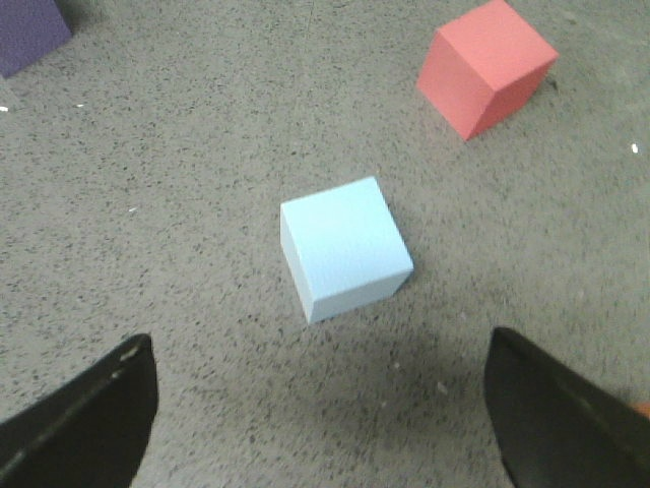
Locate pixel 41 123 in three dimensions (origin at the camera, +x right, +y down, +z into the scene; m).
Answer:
(-0.200, -0.077, 0.360)

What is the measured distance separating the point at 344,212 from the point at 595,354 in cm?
19.2

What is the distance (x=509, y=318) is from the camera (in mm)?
332

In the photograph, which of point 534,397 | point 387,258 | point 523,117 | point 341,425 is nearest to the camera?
point 534,397

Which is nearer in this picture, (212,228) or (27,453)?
(27,453)

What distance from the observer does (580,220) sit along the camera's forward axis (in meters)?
0.365

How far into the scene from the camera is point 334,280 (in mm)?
270

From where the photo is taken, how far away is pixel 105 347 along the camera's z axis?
1.000 ft

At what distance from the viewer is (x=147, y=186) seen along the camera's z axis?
0.348 m

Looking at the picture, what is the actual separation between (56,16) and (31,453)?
15.26 inches

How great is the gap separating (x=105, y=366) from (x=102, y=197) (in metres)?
0.273

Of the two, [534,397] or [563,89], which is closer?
[534,397]

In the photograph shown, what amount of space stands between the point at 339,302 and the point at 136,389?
19.4 centimetres

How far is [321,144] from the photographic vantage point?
0.373 m

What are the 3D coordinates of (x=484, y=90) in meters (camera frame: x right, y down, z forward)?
(0.109, -0.095, 0.337)

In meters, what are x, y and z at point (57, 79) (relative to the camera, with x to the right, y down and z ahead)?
(-0.197, -0.113, 0.376)

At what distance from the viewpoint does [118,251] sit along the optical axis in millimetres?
328

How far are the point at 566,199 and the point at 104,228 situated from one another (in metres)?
0.327

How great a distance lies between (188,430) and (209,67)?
0.263 m

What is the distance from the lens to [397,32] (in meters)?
0.422

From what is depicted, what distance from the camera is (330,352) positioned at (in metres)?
0.314

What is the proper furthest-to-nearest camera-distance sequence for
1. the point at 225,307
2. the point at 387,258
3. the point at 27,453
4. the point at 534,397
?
the point at 225,307
the point at 387,258
the point at 534,397
the point at 27,453

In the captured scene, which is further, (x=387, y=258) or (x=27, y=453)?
(x=387, y=258)
